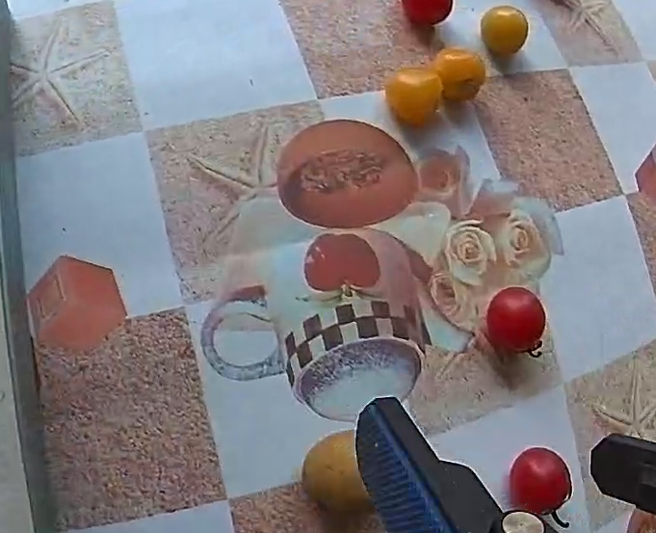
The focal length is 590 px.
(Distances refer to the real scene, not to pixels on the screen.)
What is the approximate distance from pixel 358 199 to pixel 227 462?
101mm

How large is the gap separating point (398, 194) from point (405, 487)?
5.48 inches

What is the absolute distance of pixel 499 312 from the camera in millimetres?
202

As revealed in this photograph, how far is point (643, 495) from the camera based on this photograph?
0.141 m

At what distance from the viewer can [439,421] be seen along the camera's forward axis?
0.657 ft

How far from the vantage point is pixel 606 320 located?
0.230m

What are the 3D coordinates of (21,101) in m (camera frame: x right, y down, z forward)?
(-0.109, -0.061, 0.189)

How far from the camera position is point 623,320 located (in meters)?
0.232

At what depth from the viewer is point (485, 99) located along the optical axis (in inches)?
9.47

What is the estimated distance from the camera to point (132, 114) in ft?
0.653

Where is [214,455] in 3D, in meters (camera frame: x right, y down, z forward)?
(-0.034, 0.060, 0.178)

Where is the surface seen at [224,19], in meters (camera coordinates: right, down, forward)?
(-0.037, -0.098, 0.219)

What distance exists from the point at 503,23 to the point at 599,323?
0.422 feet

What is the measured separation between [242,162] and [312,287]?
50 millimetres

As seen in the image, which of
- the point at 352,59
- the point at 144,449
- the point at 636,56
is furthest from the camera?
the point at 636,56

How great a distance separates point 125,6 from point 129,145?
6.4 cm

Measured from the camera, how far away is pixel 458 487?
0.089 meters

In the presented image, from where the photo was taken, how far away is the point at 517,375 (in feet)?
0.697

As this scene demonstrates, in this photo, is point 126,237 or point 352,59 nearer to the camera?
point 126,237

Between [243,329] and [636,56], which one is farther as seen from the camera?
[636,56]

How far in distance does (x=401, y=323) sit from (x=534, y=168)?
9.2 centimetres

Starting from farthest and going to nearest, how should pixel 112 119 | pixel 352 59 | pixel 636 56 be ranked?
pixel 636 56 > pixel 352 59 > pixel 112 119

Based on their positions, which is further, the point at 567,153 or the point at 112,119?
the point at 567,153
